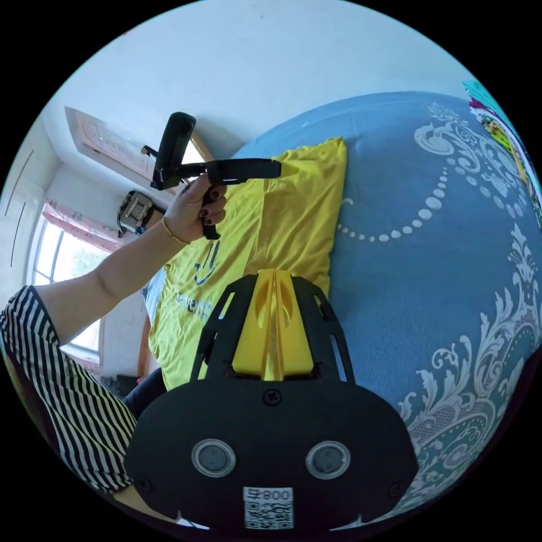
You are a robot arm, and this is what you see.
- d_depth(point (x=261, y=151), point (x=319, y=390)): 454 mm.
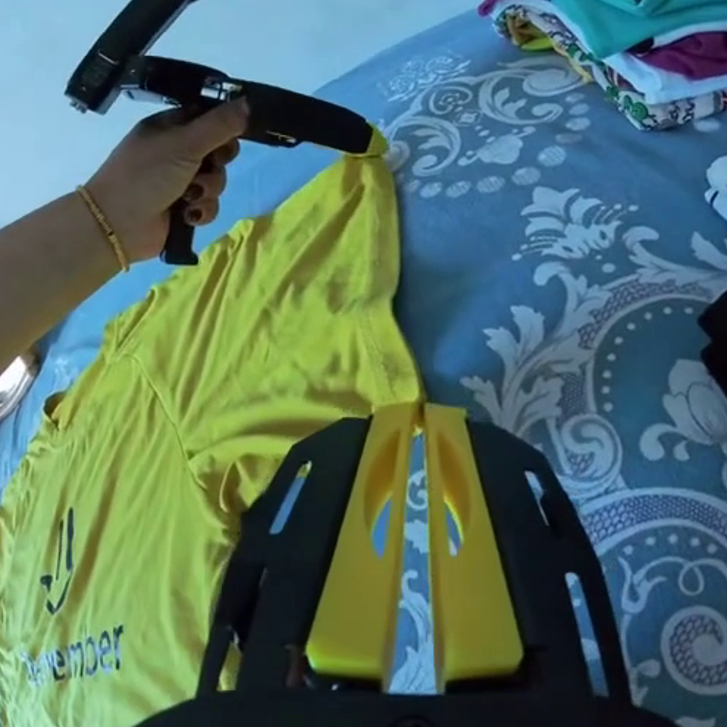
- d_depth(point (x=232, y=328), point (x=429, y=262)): 105 mm.
